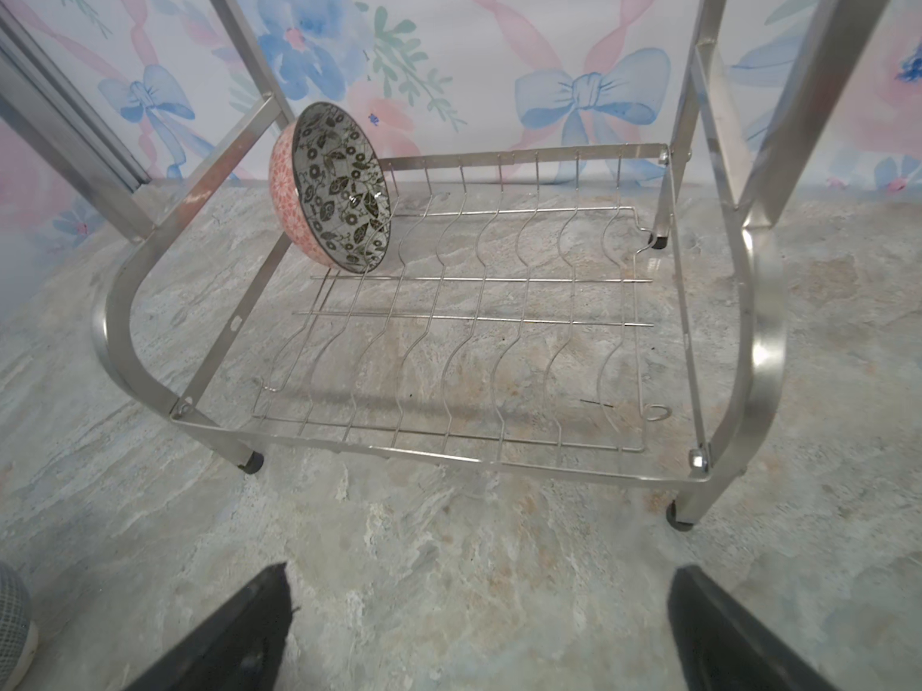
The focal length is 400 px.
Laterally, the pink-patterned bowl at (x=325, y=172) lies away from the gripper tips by 12.5 cm left.
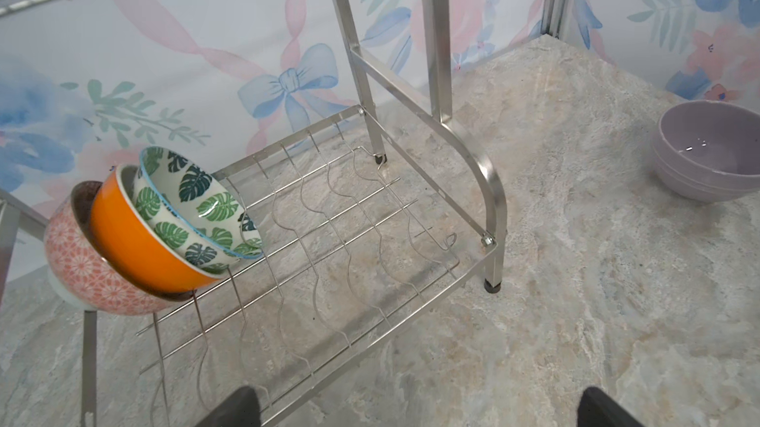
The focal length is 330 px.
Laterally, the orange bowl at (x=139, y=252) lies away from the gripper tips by 20.6 cm left.
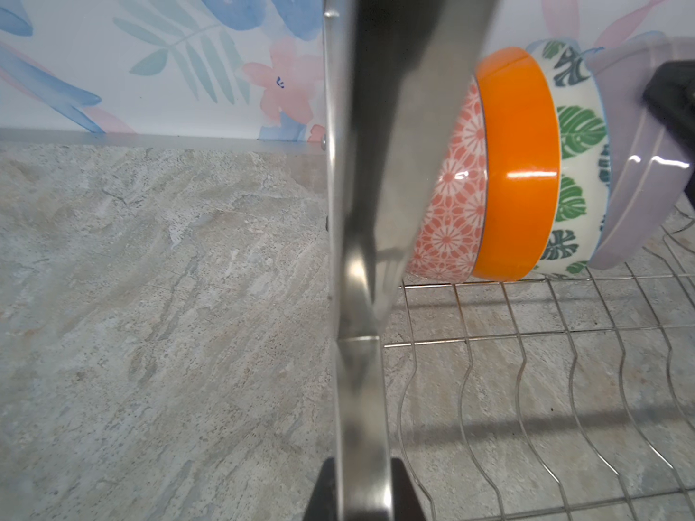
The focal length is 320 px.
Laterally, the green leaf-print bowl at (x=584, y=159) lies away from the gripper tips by 9.2 cm right.
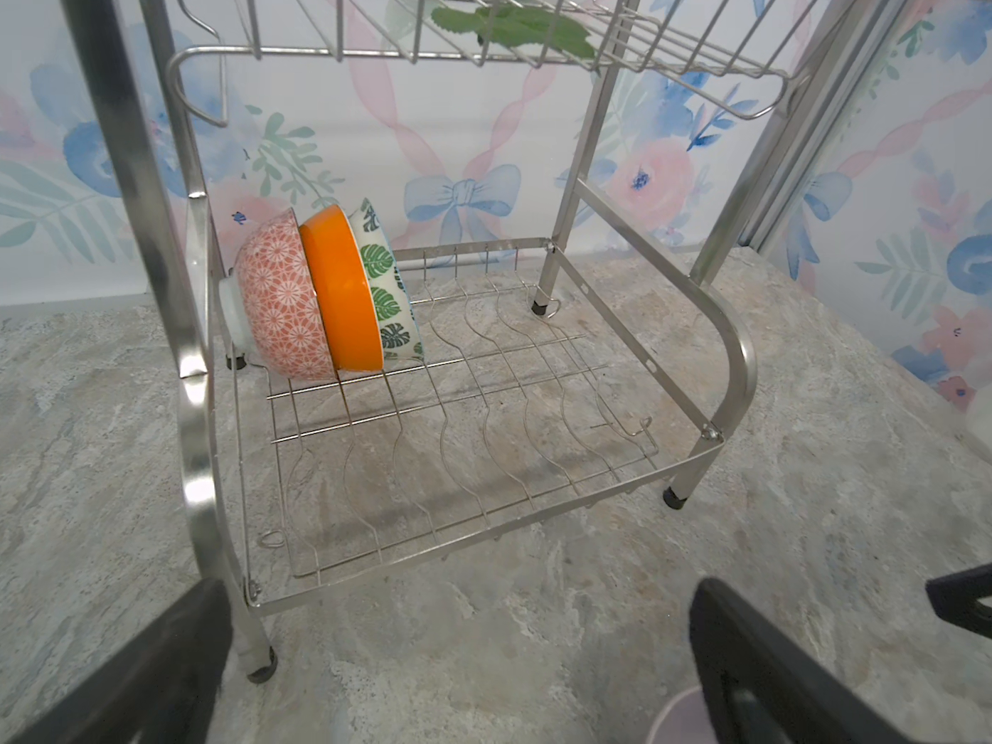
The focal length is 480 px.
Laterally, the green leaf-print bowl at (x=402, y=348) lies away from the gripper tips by 4.0 cm left.
